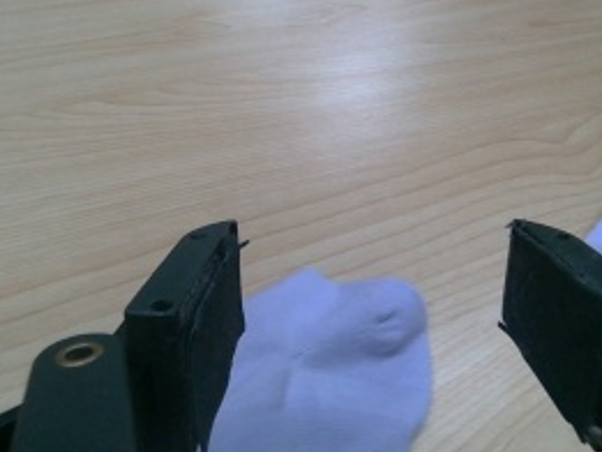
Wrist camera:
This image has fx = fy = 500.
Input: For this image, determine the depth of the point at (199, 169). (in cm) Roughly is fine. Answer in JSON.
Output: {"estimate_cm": 24}
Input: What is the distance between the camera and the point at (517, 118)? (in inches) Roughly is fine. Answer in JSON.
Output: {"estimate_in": 11}
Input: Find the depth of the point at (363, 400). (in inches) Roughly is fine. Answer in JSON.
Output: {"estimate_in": 7}
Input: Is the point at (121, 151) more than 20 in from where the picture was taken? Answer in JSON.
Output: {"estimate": false}
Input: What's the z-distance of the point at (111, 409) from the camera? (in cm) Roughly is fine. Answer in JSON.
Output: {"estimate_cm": 6}
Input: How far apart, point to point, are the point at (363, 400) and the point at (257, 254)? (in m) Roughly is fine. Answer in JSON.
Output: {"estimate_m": 0.07}
